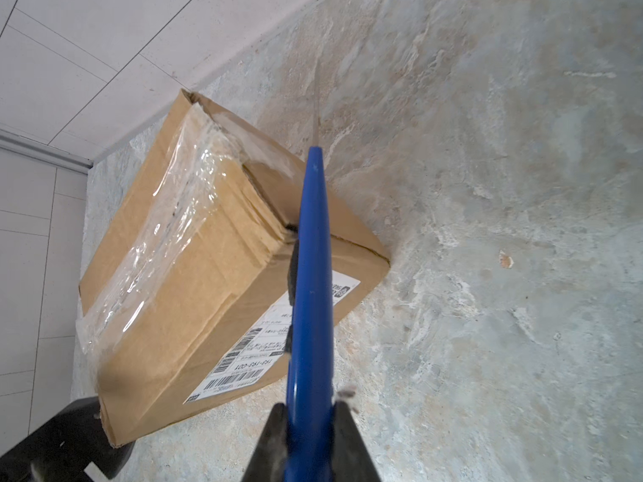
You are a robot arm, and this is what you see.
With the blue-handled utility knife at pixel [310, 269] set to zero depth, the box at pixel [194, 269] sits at 4.6 cm.
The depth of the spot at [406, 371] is 23.7 cm.
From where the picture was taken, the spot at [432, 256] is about 24.2 cm away.
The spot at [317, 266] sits 10.0 cm from the camera.
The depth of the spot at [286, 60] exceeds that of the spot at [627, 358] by 18.6 cm.
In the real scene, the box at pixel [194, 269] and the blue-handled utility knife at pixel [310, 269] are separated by 7.8 cm, point to point.
